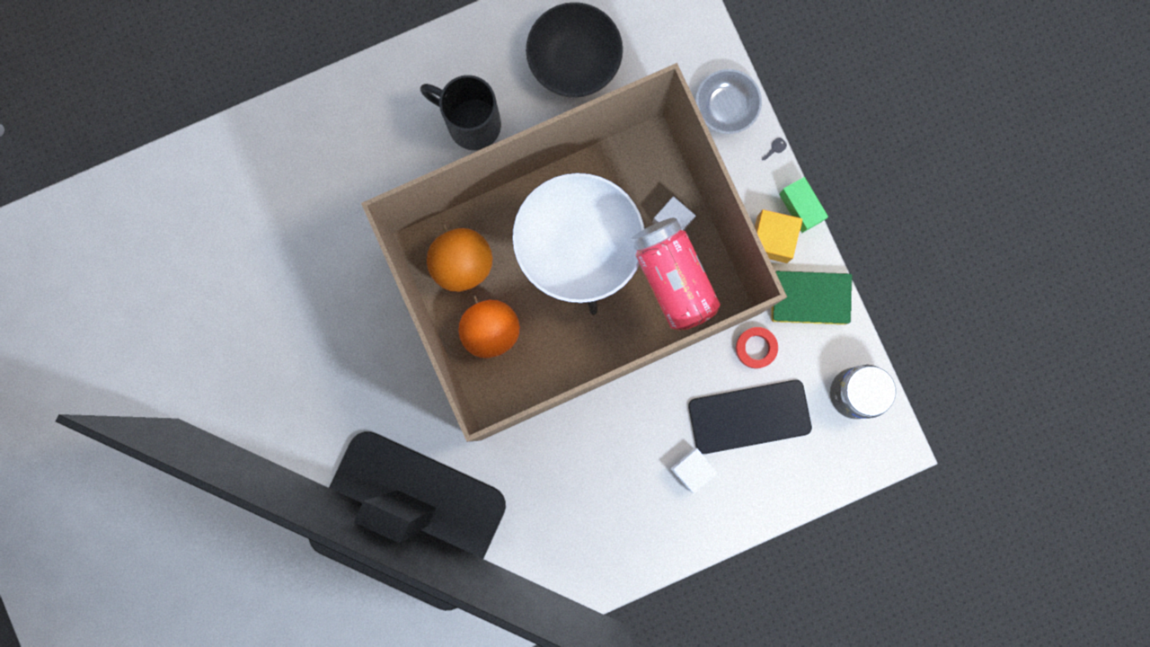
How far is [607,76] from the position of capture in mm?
1717

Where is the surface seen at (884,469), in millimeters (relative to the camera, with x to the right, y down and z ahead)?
(401, 189, 1698)

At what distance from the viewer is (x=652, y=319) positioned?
1.711 meters

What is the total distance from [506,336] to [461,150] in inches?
10.60

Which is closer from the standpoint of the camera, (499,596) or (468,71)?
(499,596)

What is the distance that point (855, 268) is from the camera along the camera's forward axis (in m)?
2.549

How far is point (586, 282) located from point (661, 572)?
39.6cm

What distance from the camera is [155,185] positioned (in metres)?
1.730

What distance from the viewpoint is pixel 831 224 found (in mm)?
2556

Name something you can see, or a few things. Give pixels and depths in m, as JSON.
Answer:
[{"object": "block", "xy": [778, 234], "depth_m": 1.670}, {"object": "bowl", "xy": [574, 49], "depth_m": 1.740}]

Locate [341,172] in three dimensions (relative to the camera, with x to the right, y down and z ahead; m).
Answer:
(-0.308, -0.199, 1.731)

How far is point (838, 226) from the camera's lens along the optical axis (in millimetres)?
2556

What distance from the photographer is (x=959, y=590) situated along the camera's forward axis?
98.31 inches

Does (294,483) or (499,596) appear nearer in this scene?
(499,596)

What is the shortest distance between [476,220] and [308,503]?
480 millimetres

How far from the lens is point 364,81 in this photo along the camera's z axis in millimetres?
1741

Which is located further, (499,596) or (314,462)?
(314,462)

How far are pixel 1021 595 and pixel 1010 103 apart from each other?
3.127 ft
